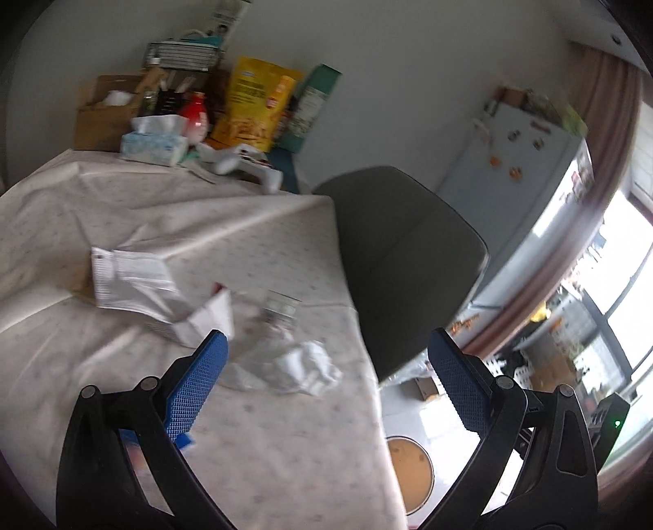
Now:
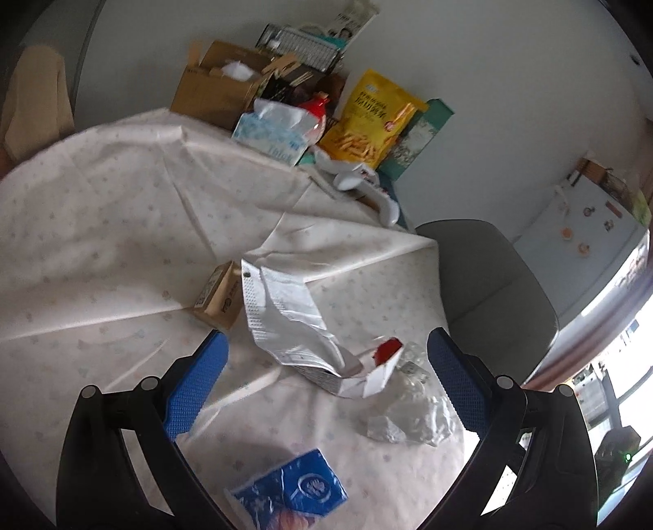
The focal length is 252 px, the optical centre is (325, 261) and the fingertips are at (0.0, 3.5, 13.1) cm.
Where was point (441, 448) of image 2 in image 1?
[329, 399]
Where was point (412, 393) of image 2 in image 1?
[270, 340]
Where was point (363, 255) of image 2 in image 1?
[226, 224]
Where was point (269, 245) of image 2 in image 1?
[138, 236]
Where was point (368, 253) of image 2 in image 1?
[232, 221]
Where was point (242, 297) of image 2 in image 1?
[93, 272]
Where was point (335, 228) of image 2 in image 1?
[198, 207]
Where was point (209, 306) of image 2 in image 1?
[77, 284]
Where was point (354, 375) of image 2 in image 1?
[181, 321]
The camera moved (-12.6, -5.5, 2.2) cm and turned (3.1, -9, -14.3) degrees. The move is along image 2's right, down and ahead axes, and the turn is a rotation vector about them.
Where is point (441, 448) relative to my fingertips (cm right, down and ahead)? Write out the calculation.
Match in image 1: (329, 399)
Lens distortion: too large to triangulate
Depth by eye: about 19.9 cm
Right of the camera: about 12.9 cm
Down from the camera: about 20.9 cm
Offset = (right, down, depth) - fingertips = (12.9, 20.9, 19.9) - (0.0, 3.5, 13.1) = (12.9, 17.4, 6.8) cm
Would the fingertips close on that exact spot? no
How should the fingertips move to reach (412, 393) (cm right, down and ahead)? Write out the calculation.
Match in image 1: (270, 340)
Lens distortion: too large to triangulate
Depth by eye: about 23.1 cm
Right of the camera: about 9.2 cm
Down from the camera: about 14.2 cm
Offset = (right, down, depth) - fingertips = (9.2, 14.2, 23.1) - (0.0, 3.5, 13.1) = (9.2, 10.7, 10.0) cm
Would the fingertips close on that exact spot? no
